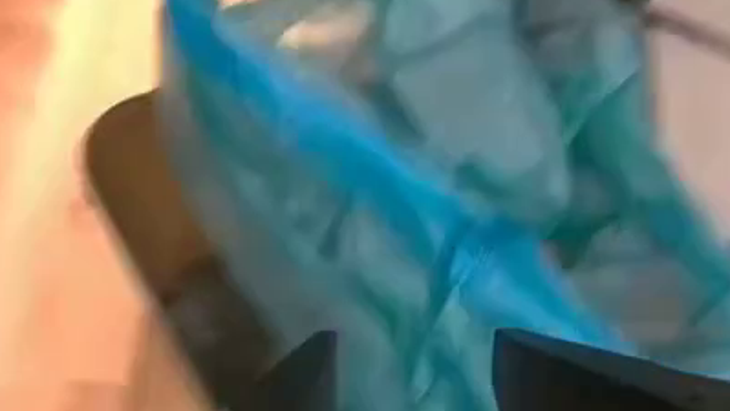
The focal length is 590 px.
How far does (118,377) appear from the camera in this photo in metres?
0.37

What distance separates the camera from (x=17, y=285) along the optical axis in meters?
0.36

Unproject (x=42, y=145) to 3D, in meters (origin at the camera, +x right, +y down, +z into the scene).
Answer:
(-0.216, -0.040, 0.397)

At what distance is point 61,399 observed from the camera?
35.2 cm

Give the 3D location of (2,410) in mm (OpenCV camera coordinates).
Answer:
(-215, 122, 339)

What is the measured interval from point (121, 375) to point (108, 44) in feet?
0.78

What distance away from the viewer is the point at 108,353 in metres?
0.37

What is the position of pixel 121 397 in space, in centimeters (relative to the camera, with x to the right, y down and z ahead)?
(-15.4, 12.2, 36.4)

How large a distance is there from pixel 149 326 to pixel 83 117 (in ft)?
0.50

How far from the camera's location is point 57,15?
0.43m

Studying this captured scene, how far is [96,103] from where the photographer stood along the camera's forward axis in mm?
418

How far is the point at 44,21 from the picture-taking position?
42.4cm

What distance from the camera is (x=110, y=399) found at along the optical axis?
36.2 centimetres

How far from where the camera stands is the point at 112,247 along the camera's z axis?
392 millimetres

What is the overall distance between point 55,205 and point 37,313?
2.82 inches

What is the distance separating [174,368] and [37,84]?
0.21 meters
